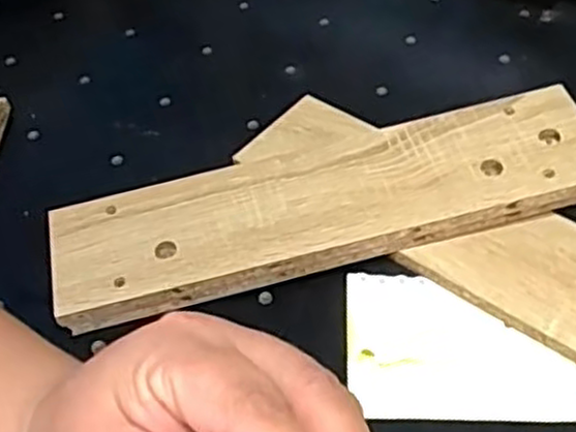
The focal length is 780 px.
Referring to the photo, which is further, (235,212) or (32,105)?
(32,105)

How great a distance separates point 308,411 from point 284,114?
0.428 metres

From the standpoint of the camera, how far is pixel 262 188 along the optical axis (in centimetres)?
53.8

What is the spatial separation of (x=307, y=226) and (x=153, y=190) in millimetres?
114

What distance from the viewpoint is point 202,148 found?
616 millimetres

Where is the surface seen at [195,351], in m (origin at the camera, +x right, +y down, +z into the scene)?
(-0.026, 0.039, 0.223)

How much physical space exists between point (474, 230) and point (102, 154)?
29.3cm

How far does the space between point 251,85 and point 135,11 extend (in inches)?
7.02

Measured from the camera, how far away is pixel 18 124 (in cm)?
65.2

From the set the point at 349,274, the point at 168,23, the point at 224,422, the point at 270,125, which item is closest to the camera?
the point at 224,422

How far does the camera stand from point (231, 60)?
2.304ft

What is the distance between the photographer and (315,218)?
20.40 inches

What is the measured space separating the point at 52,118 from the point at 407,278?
1.108 feet

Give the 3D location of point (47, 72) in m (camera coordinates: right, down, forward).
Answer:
(-0.221, -0.131, 0.708)

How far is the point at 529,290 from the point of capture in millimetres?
495

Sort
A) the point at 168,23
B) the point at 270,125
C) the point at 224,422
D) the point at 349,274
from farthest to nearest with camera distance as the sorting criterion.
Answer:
1. the point at 168,23
2. the point at 270,125
3. the point at 349,274
4. the point at 224,422

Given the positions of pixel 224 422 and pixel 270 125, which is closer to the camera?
pixel 224 422

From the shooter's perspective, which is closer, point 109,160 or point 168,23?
point 109,160

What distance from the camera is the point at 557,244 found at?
1.699 feet

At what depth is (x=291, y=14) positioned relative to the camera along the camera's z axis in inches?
29.52

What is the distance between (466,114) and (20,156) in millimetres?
350

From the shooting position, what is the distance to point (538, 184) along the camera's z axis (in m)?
0.514

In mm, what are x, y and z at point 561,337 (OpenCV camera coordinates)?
(163, 72, 471)
